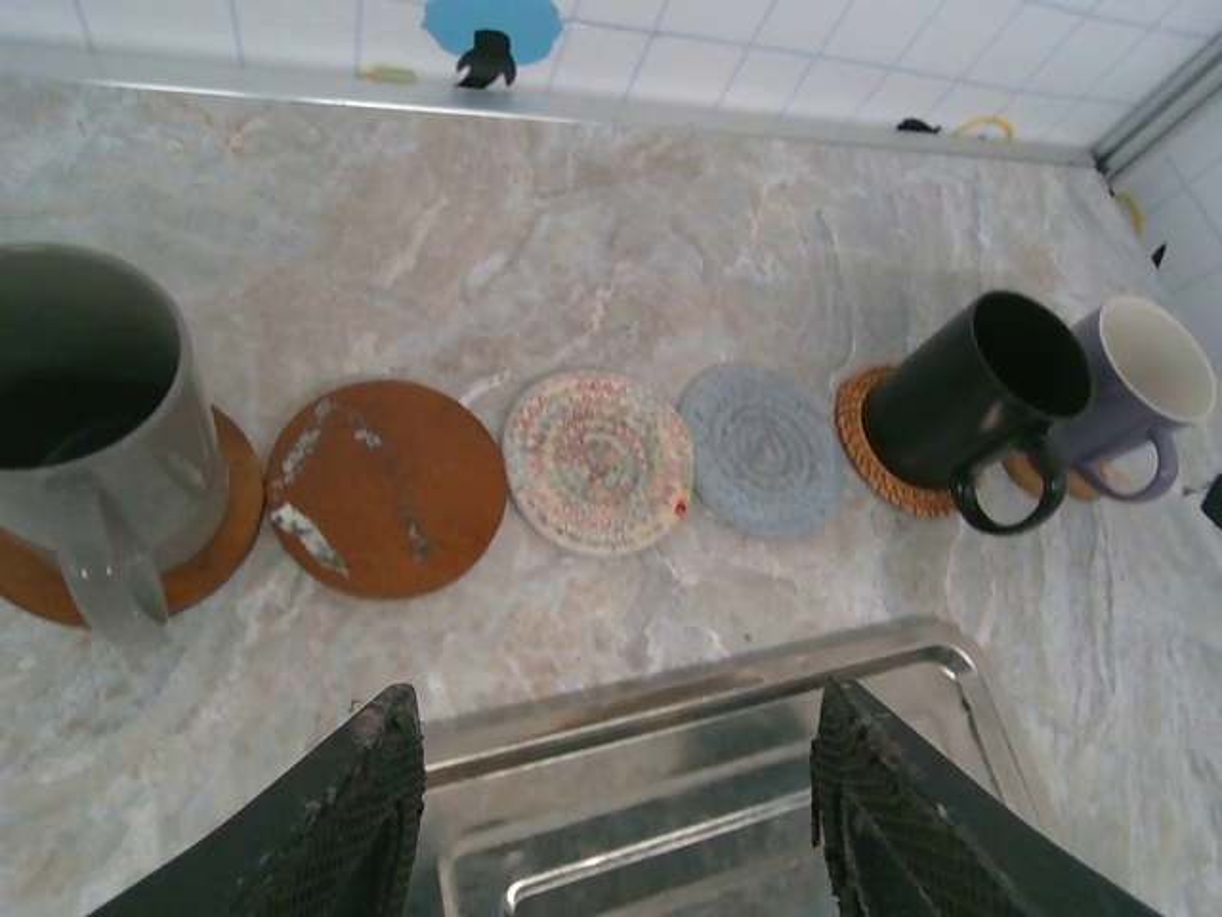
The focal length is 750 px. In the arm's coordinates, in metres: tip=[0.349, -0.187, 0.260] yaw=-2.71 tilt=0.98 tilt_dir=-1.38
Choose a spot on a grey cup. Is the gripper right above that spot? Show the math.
Grey cup: at (84, 430)
Going straight down, the gripper lands at: (419, 798)
Offset right in the picture ≈ -0.154 m
Offset up in the picture ≈ 0.137 m
Picture right, in the arm's axes = (cos(yaw), sin(yaw)) = (cos(-2.71), sin(-2.71)) = (-0.908, -0.418)
Picture up, in the arm's axes = (-sin(yaw), cos(yaw)) = (0.418, -0.908)
Move = offset right * picture right + offset up * picture up = -0.154 * (-0.908, -0.418) + 0.137 * (0.418, -0.908) = (0.197, -0.060) m
New position = tip + move = (0.349, -0.187) + (0.197, -0.060) = (0.546, -0.247) m
Distance to move = sqrt(0.197^2 + (-0.060)^2) = 0.206 m
Lined up (within 0.02 m)? 0.206 >= 0.02, so no
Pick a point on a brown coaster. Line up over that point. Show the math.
Brown coaster: at (388, 488)
Going straight down, the gripper lands at: (419, 798)
Offset right in the picture ≈ -0.029 m
Offset up in the picture ≈ 0.132 m
Picture right, in the arm's axes = (cos(yaw), sin(yaw)) = (cos(-2.71), sin(-2.71)) = (-0.908, -0.418)
Picture up, in the arm's axes = (-sin(yaw), cos(yaw)) = (0.418, -0.908)
Move = offset right * picture right + offset up * picture up = -0.029 * (-0.908, -0.418) + 0.132 * (0.418, -0.908) = (0.082, -0.108) m
New position = tip + move = (0.349, -0.187) + (0.082, -0.108) = (0.431, -0.295) m
Distance to move = sqrt(0.082^2 + (-0.108)^2) = 0.136 m
Lined up before moving (within 0.02 m)? 0.136 >= 0.02, so no
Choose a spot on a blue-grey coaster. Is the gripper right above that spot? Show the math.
Blue-grey coaster: at (760, 447)
Going straight down, the gripper lands at: (419, 798)
Offset right in the picture ≈ 0.173 m
Offset up in the picture ≈ 0.186 m
Picture right, in the arm's axes = (cos(yaw), sin(yaw)) = (cos(-2.71), sin(-2.71)) = (-0.908, -0.418)
Picture up, in the arm's axes = (-sin(yaw), cos(yaw)) = (0.418, -0.908)
Move = offset right * picture right + offset up * picture up = 0.173 * (-0.908, -0.418) + 0.186 * (0.418, -0.908) = (-0.079, -0.241) m
New position = tip + move = (0.349, -0.187) + (-0.079, -0.241) = (0.270, -0.428) m
Distance to move = sqrt((-0.079)^2 + (-0.241)^2) = 0.254 m
Lined up (within 0.02 m)? 0.254 >= 0.02, so no
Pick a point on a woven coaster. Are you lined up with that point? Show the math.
Woven coaster: at (598, 459)
Going straight down, the gripper lands at: (419, 798)
Offset right in the picture ≈ 0.074 m
Offset up in the picture ≈ 0.164 m
Picture right, in the arm's axes = (cos(yaw), sin(yaw)) = (cos(-2.71), sin(-2.71)) = (-0.908, -0.418)
Picture up, in the arm's axes = (-sin(yaw), cos(yaw)) = (0.418, -0.908)
Move = offset right * picture right + offset up * picture up = 0.074 * (-0.908, -0.418) + 0.164 * (0.418, -0.908) = (0.001, -0.180) m
New position = tip + move = (0.349, -0.187) + (0.001, -0.180) = (0.350, -0.367) m
Distance to move = sqrt(0.001^2 + (-0.180)^2) = 0.180 m
Lined up (within 0.02 m)? 0.180 >= 0.02, so no
